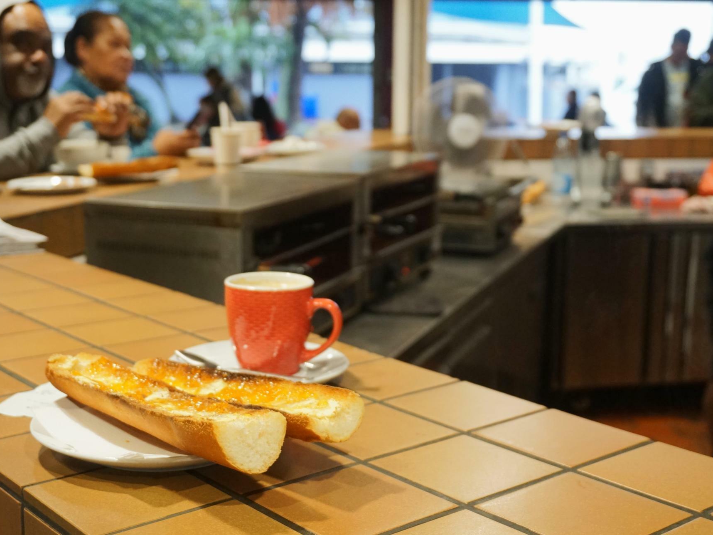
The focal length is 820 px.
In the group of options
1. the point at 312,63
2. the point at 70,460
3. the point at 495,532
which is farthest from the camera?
the point at 312,63

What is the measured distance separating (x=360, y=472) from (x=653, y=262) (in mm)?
3682

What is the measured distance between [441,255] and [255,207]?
6.33 feet

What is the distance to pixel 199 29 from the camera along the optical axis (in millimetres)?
7301

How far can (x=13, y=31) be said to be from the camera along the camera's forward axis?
8.14 feet

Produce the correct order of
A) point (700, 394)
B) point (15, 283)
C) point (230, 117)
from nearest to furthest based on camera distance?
point (15, 283) < point (230, 117) < point (700, 394)

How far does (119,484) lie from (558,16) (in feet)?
23.3

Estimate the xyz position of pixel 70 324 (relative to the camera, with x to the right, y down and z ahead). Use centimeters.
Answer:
(-43, 9, 125)

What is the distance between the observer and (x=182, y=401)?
29.5 inches

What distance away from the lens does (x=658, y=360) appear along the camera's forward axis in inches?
166

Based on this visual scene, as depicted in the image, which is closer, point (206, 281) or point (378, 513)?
point (378, 513)

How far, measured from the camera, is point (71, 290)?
146cm

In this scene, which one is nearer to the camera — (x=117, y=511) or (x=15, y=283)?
(x=117, y=511)

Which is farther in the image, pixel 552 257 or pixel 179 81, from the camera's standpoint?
pixel 179 81

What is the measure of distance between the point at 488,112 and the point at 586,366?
1.54 meters

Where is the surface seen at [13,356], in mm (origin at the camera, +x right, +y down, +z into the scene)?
(-457, 119, 1104)

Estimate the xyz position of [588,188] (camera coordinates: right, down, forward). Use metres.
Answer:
(1.26, -0.42, 4.42)

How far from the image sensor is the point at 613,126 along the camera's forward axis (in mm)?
6949

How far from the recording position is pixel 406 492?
2.36 feet

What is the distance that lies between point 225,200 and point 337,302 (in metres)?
0.50

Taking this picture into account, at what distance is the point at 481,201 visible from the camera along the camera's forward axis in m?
3.37

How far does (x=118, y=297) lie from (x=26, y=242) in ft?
1.50

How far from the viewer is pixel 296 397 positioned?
776 millimetres
